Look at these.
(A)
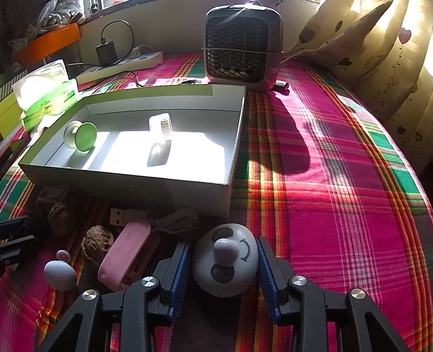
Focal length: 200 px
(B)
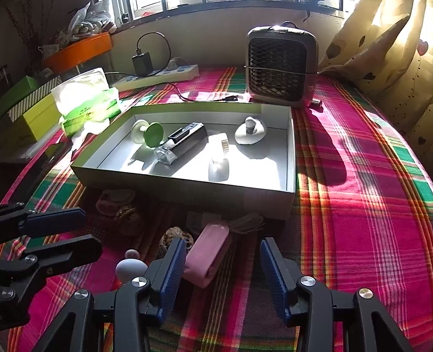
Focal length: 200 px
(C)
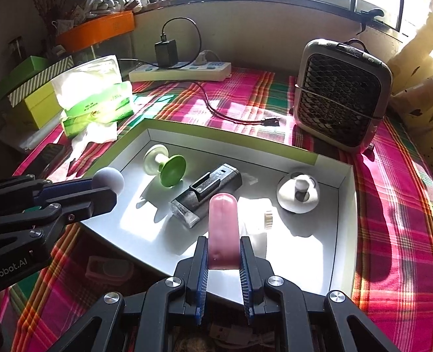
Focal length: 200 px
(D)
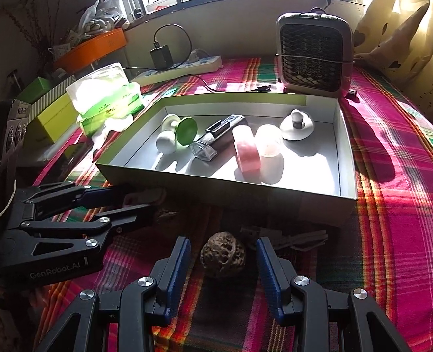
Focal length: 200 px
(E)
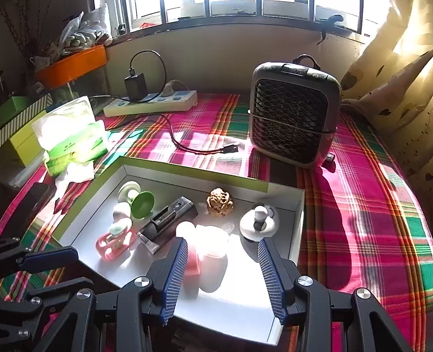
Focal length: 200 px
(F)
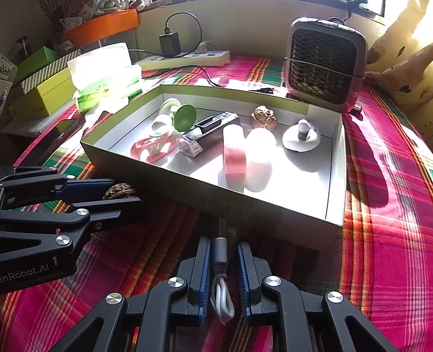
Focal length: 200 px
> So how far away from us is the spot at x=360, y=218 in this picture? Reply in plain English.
The estimated depth of the spot at x=360, y=218 from the camera is 13.5 centimeters.
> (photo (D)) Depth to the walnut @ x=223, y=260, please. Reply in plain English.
The depth of the walnut @ x=223, y=260 is 11.2 centimeters.
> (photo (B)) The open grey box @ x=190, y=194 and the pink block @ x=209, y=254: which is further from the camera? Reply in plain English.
Seen from the camera, of the open grey box @ x=190, y=194 and the pink block @ x=209, y=254 the further one is the open grey box.
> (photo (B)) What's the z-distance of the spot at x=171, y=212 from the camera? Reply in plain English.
The distance between the lens and the spot at x=171, y=212 is 18.0 centimeters.
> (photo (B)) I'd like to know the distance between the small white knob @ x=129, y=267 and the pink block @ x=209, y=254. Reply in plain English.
Between the small white knob @ x=129, y=267 and the pink block @ x=209, y=254, the distance is 5.8 centimeters.
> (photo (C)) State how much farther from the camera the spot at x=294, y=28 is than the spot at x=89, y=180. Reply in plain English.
From the camera, the spot at x=294, y=28 is more distant than the spot at x=89, y=180 by 25.3 centimeters.
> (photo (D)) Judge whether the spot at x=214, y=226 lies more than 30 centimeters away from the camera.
No.
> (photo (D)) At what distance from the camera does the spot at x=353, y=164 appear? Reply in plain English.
Measured from the camera, the spot at x=353, y=164 is 12.2 centimeters away.
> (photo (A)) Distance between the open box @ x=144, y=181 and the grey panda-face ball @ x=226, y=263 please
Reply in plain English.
As the crow flies, the open box @ x=144, y=181 to the grey panda-face ball @ x=226, y=263 is 7.0 centimeters.
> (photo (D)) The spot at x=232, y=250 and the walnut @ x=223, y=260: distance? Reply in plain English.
In the real scene, the spot at x=232, y=250 and the walnut @ x=223, y=260 are separated by 0.8 centimeters, point to point.
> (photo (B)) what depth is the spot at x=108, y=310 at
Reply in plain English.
From the lens, the spot at x=108, y=310 is about 5.8 centimeters away.
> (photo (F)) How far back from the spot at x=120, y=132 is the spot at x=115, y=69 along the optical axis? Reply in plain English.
The spot at x=115, y=69 is farther from the camera than the spot at x=120, y=132 by 9.9 centimeters.
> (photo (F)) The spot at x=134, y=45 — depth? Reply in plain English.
The image puts the spot at x=134, y=45 at a depth of 59.2 centimeters.
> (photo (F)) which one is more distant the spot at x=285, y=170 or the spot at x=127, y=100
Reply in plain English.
When the spot at x=285, y=170 and the spot at x=127, y=100 are compared by camera distance, the farther is the spot at x=127, y=100.
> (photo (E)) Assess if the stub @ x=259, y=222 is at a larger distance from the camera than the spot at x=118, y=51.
No.
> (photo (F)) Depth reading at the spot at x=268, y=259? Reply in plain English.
The camera is separated from the spot at x=268, y=259 by 12.3 centimeters.
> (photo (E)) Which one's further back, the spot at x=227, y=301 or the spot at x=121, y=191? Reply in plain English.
Between the spot at x=121, y=191 and the spot at x=227, y=301, the one that lies farther from the camera is the spot at x=121, y=191.
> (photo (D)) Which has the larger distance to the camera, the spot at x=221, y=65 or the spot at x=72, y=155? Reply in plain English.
For the spot at x=221, y=65 versus the spot at x=72, y=155, the deeper object is the spot at x=221, y=65.
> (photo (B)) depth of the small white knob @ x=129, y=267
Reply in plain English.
The estimated depth of the small white knob @ x=129, y=267 from the camera is 12.1 centimeters.
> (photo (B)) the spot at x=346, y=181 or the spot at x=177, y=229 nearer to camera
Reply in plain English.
Comparing the spot at x=346, y=181 with the spot at x=177, y=229, the nearer to the camera is the spot at x=177, y=229.
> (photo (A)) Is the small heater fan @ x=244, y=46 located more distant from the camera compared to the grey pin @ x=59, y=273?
Yes.
